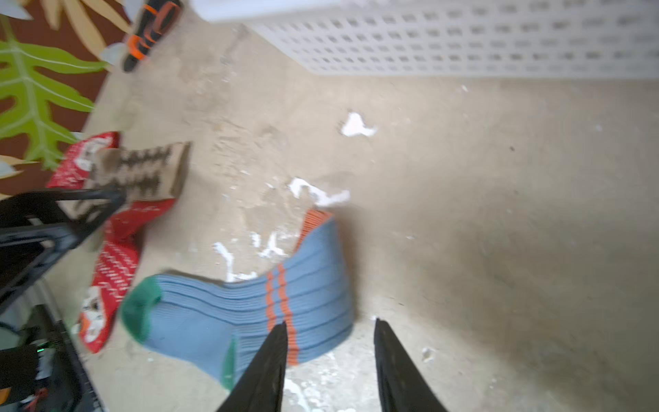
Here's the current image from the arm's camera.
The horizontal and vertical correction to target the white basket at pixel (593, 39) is 12 cm to the right and 10 cm up.
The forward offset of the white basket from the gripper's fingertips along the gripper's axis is 7 cm.
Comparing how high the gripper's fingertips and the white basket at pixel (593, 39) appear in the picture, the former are lower.
